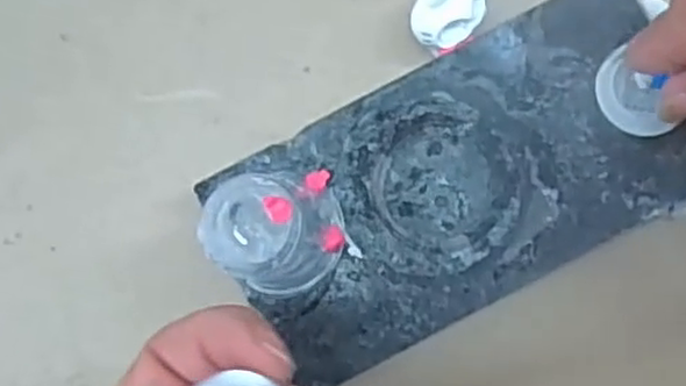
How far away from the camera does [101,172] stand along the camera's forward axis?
0.273 meters

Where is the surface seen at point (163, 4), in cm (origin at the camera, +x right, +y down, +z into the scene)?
(-6.0, -6.4, 27.6)

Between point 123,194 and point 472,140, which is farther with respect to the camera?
point 123,194

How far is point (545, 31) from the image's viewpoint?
243mm

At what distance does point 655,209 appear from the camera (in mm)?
234

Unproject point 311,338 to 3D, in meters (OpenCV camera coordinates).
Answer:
(-0.009, 0.043, 0.243)

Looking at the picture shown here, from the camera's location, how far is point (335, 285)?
24.2 cm

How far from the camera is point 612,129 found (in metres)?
0.236

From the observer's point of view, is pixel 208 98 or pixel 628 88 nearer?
pixel 628 88

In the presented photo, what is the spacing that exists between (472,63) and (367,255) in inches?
2.63

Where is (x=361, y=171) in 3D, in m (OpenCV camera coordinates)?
(0.006, -0.007, 0.245)

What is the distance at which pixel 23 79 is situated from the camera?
0.276 metres

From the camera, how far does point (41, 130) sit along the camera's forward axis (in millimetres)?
274

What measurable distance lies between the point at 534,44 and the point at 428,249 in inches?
2.80

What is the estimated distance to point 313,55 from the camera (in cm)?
27.1

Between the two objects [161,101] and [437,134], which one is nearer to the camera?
[437,134]

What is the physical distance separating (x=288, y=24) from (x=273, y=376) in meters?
0.135

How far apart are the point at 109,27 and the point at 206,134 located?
0.050 meters

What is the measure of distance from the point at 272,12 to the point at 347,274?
0.094 meters

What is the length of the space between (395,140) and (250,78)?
0.058 m

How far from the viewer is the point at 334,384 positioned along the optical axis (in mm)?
241
